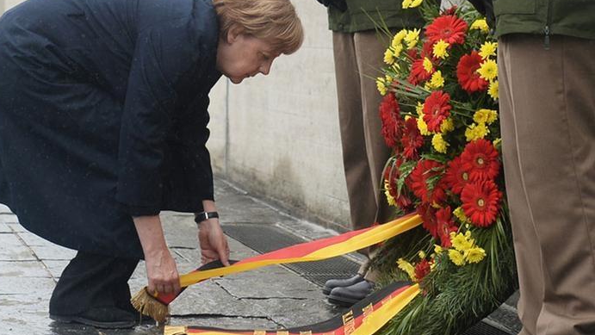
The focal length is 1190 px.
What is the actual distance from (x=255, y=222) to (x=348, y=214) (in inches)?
34.1

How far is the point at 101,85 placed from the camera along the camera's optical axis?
14.0 feet

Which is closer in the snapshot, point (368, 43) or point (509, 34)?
point (509, 34)

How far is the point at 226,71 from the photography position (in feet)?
13.5

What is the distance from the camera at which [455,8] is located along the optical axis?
14.2 feet

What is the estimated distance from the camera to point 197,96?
4.16m

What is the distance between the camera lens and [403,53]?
14.6ft

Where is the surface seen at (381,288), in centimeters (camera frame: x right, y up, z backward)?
(31, -44, -436)

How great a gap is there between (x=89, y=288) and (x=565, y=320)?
1.79m

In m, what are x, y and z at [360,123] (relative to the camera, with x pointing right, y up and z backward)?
(0.27, 0.19, -5.10)

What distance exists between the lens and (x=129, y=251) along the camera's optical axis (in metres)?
4.24

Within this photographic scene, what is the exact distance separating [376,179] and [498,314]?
729 millimetres

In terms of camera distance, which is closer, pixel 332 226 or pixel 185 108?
pixel 185 108

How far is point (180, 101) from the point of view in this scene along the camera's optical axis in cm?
405

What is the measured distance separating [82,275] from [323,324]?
35.6 inches

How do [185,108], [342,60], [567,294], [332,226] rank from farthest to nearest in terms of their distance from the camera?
[332,226]
[342,60]
[185,108]
[567,294]

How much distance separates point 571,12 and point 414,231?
1.22m

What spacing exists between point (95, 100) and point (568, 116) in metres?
1.67

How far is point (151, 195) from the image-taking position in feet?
13.2

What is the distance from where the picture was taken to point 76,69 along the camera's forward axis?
4220 millimetres

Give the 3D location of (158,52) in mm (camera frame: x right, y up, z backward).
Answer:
(-463, 380, -3972)

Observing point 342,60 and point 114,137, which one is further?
point 342,60

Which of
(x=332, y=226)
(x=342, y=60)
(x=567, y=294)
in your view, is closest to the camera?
(x=567, y=294)
